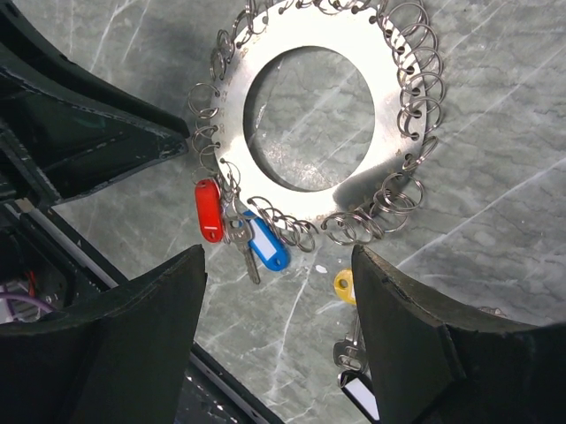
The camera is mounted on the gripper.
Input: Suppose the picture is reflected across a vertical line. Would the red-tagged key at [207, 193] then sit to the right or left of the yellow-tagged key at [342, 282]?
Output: right
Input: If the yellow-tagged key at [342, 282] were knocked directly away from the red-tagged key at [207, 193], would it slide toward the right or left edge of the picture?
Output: right
